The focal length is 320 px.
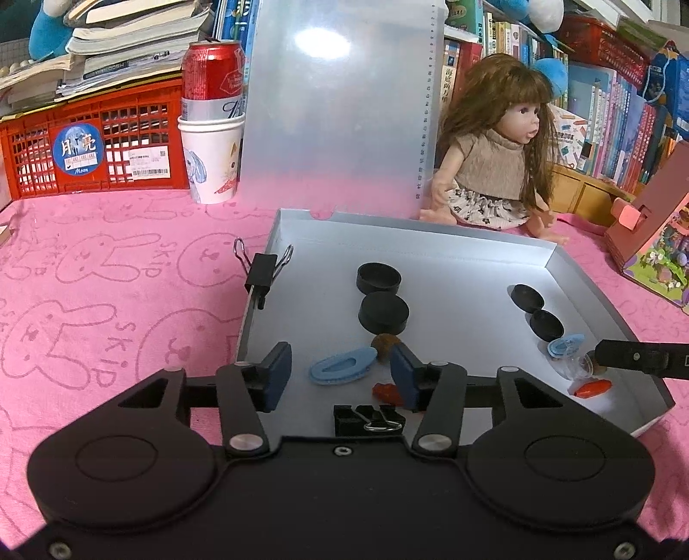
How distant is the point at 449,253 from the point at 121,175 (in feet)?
1.389

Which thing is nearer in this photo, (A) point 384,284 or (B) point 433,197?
(A) point 384,284

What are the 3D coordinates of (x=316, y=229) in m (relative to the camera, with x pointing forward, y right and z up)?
(0.281, -0.023, 0.037)

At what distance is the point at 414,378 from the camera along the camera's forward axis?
0.101 m

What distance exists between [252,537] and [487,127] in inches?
16.25

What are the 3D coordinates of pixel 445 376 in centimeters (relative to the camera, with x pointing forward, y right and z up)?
(9.1, 3.1, -3.2)

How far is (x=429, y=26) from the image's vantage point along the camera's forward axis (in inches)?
11.88

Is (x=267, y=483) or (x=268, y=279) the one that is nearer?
(x=267, y=483)

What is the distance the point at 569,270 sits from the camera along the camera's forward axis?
0.280 m

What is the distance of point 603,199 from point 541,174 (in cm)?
26.1

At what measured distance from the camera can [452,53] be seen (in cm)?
35.9

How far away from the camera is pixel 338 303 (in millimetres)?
227

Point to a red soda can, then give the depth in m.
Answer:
[212,82], 0.256 m

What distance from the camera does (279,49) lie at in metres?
0.301

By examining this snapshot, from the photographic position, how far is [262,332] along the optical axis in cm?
19.1

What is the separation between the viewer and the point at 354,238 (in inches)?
11.22

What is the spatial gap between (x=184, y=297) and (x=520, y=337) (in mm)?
259

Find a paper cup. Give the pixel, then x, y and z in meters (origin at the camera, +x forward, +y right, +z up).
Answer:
[210, 159], at (0.310, -0.142, 0.120)

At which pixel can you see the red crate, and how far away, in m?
(92, 138), 0.311 m

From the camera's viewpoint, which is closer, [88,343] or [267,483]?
[267,483]
